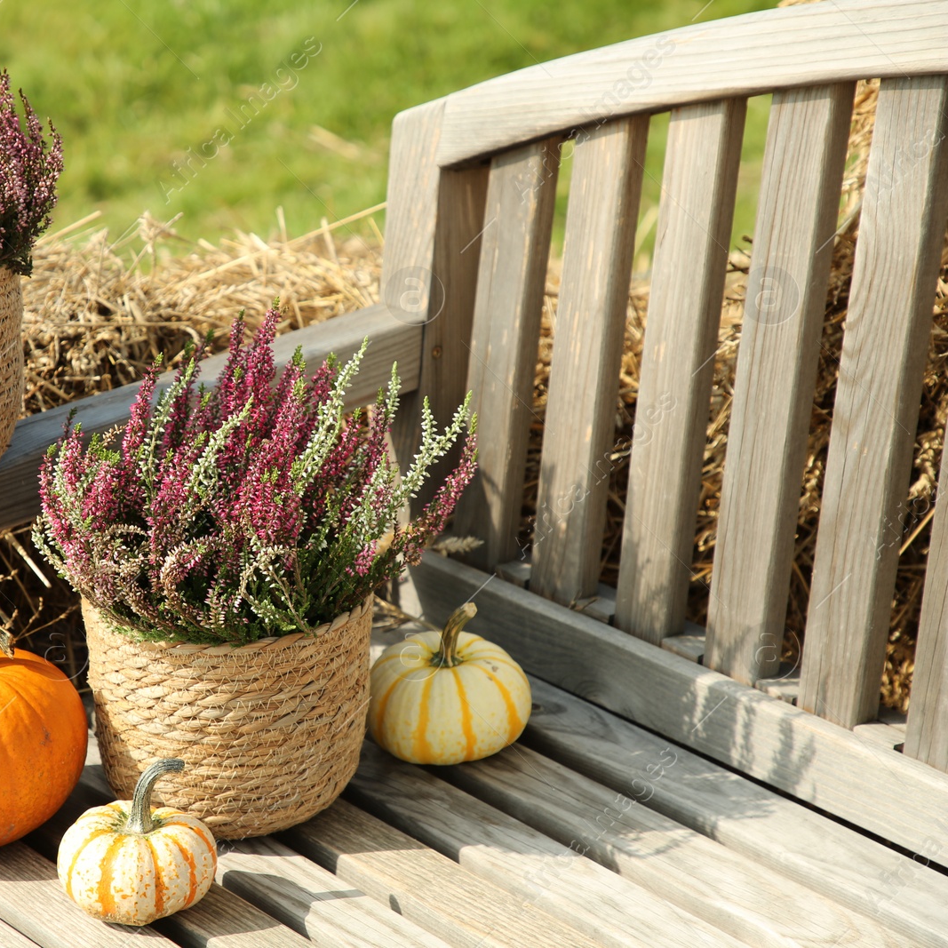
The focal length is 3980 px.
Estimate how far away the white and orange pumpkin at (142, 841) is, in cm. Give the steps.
Edges: (59, 880), (205, 823)
Physical size ≈ 8.1 cm
Apparent size = √((205 − 59)² + (880 − 823)²) = 157 px
Distance = focal length × physical size ÷ apparent size = 3980 × 8.1 ÷ 157 = 205.3 cm
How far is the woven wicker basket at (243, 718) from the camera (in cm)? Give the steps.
Edges: (95, 711), (368, 711)
Physical size ≈ 14.5 cm
Apparent size = 368 − 95 = 273 px
Distance = focal length × physical size ÷ apparent size = 3980 × 14.5 ÷ 273 = 211.4 cm
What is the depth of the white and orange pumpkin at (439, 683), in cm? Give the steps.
Edges: (374, 738), (513, 658)
Physical size ≈ 8.9 cm
Apparent size = √((513 − 374)² + (738 − 658)²) = 160 px
Distance = focal length × physical size ÷ apparent size = 3980 × 8.9 ÷ 160 = 221.4 cm
